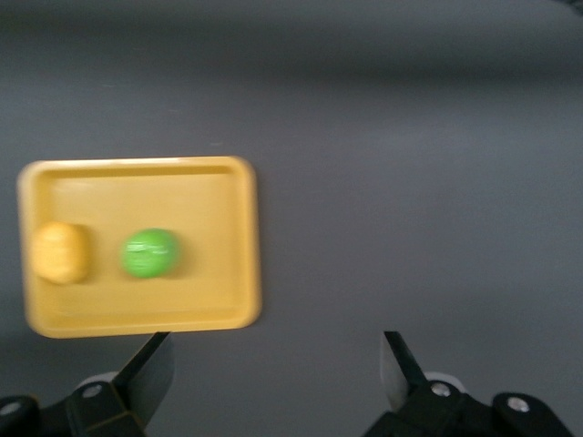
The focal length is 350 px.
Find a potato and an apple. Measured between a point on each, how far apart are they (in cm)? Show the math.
Potato: pixel (61, 252), depth ≈ 50.0 cm
Apple: pixel (151, 253), depth ≈ 51.1 cm
Offset in the image plane ≈ 12.6 cm
Depth offset = 51.1 − 50.0 = 1.1 cm
Straight-line distance = √(offset in the image plane² + depth offset²) = √(12.6² + 1.1²) = 12.6 cm
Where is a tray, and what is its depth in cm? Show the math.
Pixel: (219, 209)
Edges: (22, 251), (258, 240)
Span in pixels = √((258 − 22)² + (251 − 240)²) = 236 px
True span ≈ 36.2 cm
Depth = focal length × true span / span in pixels = 350 × 36.2 / 236 = 53.7 cm
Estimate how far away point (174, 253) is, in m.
0.546
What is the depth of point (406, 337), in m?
0.597
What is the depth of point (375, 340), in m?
0.593
